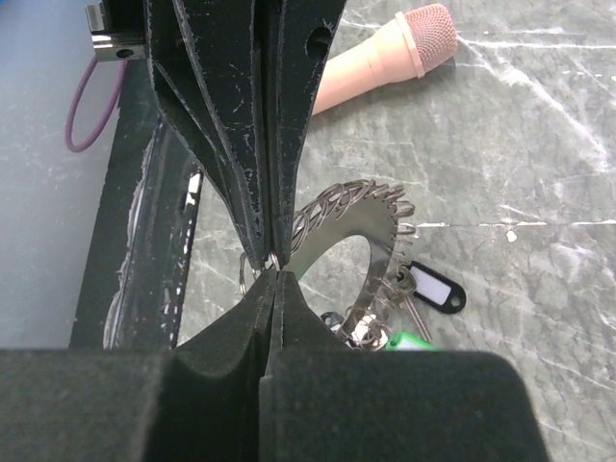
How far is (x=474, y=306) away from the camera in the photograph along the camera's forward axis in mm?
278

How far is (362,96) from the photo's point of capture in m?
0.35

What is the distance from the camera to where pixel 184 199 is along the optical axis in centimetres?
38.7

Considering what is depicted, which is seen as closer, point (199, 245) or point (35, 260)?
point (199, 245)

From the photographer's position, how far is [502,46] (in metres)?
0.32

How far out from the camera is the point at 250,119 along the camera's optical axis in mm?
118

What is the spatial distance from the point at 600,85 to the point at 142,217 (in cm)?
38.2

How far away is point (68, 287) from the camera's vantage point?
0.41m

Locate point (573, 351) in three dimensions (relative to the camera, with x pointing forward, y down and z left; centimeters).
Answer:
(25.2, 7.2, -15.8)

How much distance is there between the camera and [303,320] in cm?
9.7

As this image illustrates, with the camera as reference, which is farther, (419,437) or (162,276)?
(162,276)

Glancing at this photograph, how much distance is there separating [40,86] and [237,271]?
39.9 centimetres

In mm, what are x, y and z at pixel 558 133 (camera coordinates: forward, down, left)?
(289, -67, -171)

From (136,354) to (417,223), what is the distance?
28.8 cm

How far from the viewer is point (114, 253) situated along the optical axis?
0.39 meters

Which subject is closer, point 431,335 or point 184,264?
point 431,335

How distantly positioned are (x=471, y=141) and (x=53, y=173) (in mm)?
437

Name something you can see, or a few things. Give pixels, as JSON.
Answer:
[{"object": "coiled grey keyring", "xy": [355, 215]}]
